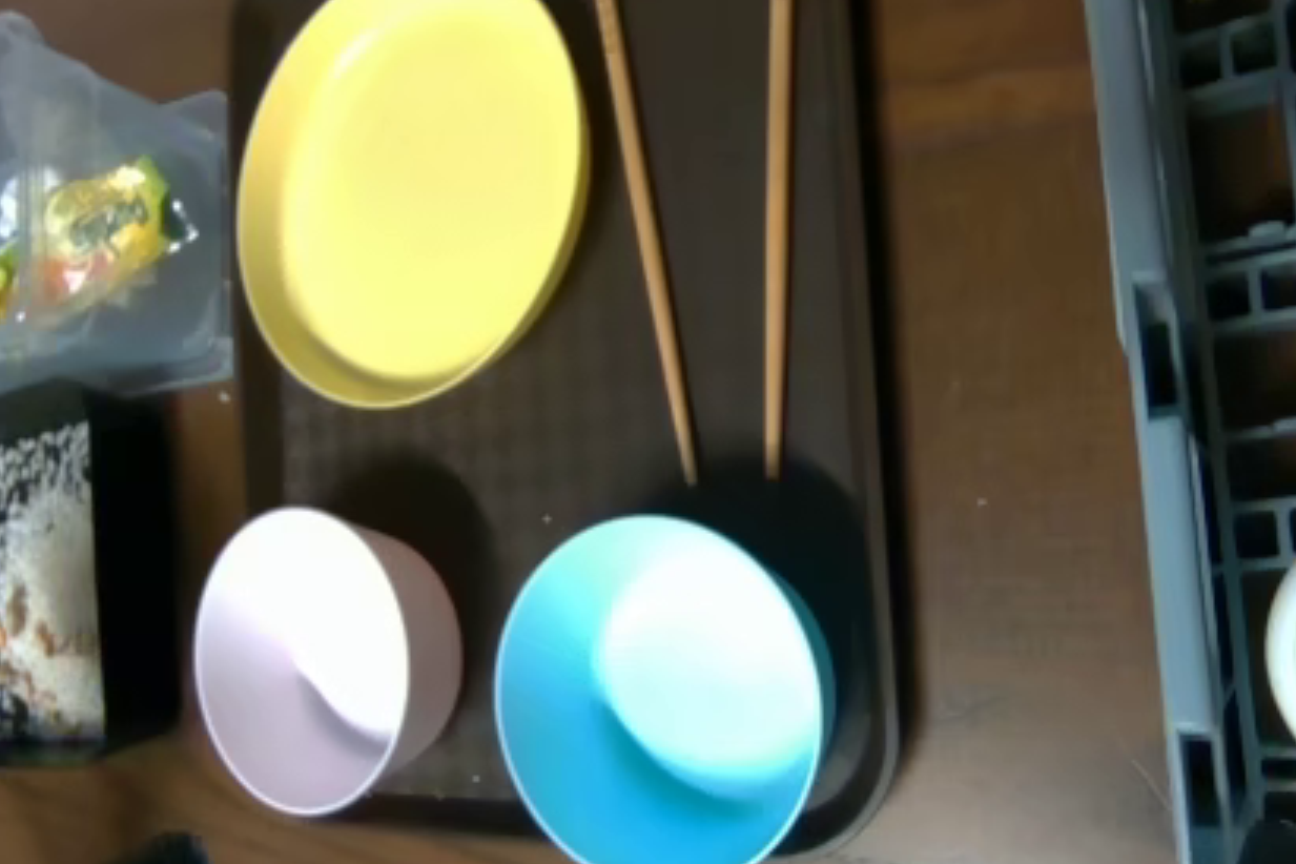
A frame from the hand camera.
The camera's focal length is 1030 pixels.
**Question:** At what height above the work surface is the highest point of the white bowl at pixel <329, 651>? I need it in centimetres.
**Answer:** 4.5 centimeters

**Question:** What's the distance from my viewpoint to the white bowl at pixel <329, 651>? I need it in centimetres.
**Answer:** 44.5 centimeters

